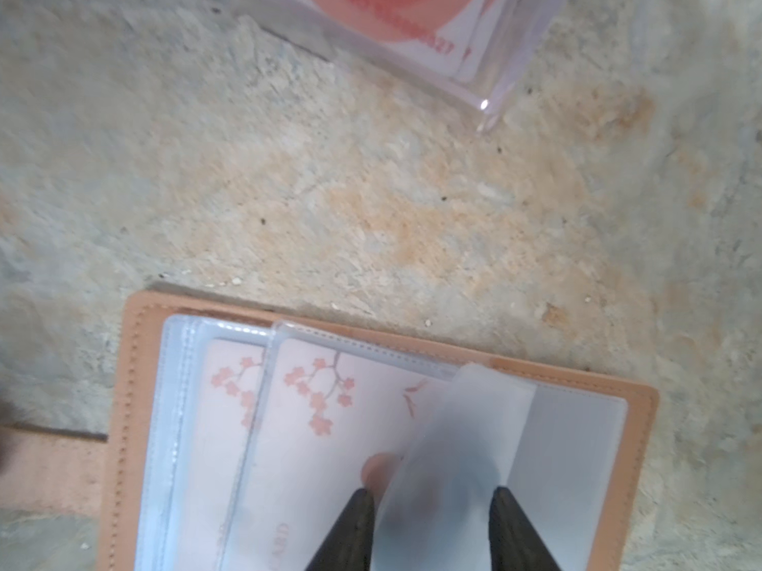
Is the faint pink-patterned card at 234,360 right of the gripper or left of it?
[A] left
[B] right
[A]
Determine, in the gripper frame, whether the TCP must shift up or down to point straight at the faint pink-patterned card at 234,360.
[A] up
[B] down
[A]
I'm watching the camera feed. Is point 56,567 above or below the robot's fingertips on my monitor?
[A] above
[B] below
[B]
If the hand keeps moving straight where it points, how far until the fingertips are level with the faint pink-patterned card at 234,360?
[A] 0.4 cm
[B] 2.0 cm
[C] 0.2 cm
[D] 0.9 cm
[B]
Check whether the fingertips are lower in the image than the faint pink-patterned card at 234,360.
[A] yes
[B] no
[A]
